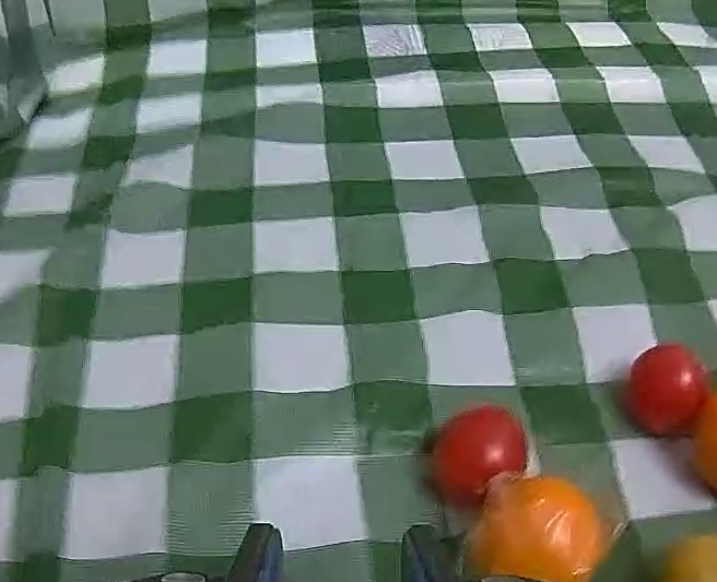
How far from the camera would you say pixel [343, 426] is?
Answer:
26.9 centimeters.
How distant is pixel [374, 37] from pixel [338, 519]?
Answer:
30.4 centimeters.
What's the front-to-back distance from pixel [630, 206] to pixel [485, 72], relative to the camera?
Answer:
7.7 centimeters.
